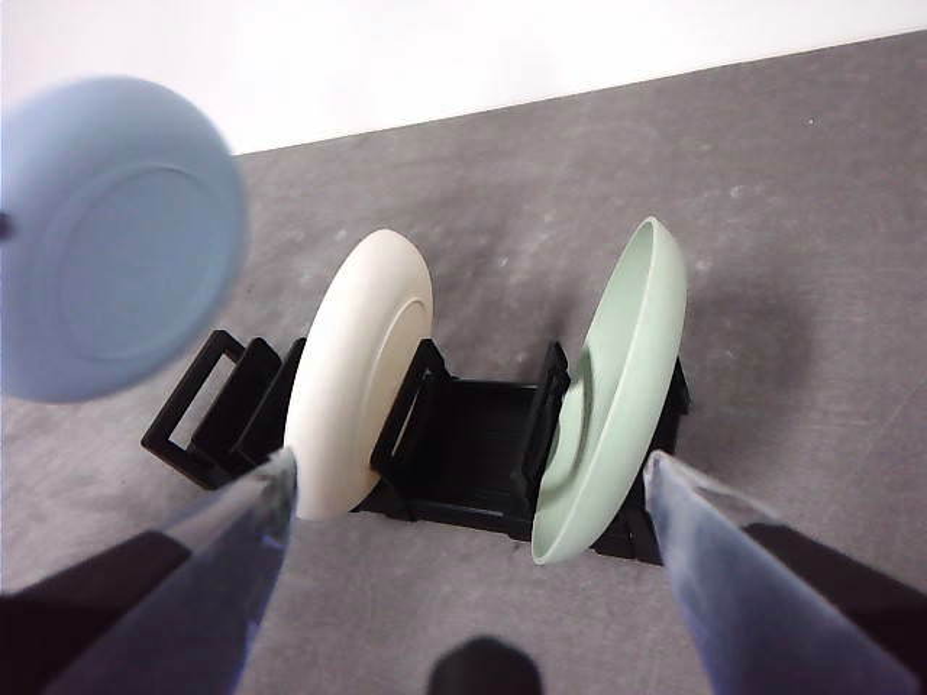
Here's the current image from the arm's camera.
the pale green plate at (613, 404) lateral side vs the fingertips	Right
